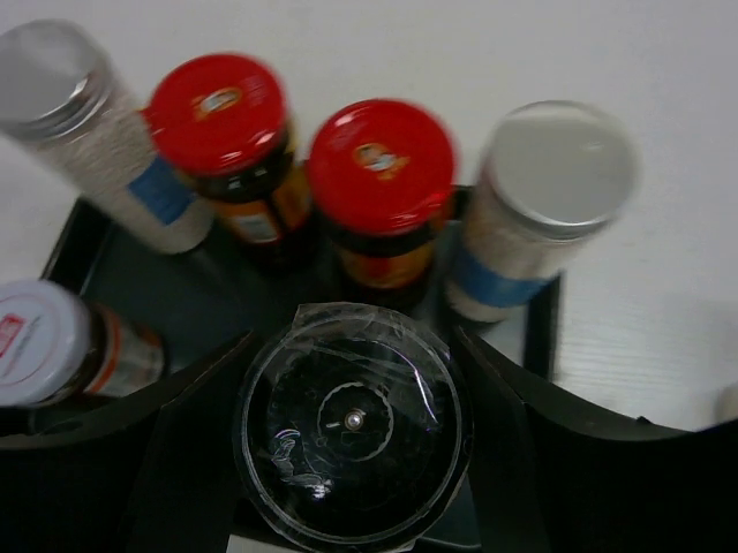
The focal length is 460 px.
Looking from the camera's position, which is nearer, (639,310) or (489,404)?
(489,404)

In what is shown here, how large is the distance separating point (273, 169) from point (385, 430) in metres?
0.151

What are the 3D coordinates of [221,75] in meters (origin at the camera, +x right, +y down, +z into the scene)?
(-0.071, -0.097, 0.213)

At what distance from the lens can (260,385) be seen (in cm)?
11.9

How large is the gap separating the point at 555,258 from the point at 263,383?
0.138m

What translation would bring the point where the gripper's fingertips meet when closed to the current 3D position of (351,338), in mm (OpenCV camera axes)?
(0, -4, -26)

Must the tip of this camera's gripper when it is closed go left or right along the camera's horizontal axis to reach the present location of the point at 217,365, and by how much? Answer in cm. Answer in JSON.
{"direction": "left", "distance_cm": 3.2}

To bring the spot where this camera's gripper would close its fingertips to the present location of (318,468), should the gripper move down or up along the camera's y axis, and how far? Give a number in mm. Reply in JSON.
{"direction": "down", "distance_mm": 27}

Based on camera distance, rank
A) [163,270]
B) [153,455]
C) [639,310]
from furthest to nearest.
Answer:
[163,270], [639,310], [153,455]

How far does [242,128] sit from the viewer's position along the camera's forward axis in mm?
203

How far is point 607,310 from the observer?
0.306 metres

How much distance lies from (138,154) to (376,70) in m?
0.220

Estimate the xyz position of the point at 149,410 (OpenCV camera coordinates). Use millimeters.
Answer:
(-40, 24, 82)

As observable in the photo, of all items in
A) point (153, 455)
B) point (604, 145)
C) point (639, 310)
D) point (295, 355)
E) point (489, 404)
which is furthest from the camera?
point (639, 310)

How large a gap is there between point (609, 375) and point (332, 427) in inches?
9.57

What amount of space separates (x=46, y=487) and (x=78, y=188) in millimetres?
244

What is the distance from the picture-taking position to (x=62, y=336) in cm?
21.6

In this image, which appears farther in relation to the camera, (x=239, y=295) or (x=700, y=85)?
(x=700, y=85)

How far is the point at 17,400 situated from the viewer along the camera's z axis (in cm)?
20.7

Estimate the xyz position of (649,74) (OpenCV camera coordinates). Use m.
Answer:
(0.230, -0.171, 0.370)

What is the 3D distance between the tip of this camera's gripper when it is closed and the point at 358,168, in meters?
0.081

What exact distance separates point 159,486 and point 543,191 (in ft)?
0.505

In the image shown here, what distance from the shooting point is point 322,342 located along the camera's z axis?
0.403 ft

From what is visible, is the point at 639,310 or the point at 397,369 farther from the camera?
the point at 639,310

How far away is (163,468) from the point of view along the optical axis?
7.8 centimetres

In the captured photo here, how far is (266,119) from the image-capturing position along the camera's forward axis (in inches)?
8.05

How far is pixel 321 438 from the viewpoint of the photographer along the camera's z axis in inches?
4.48
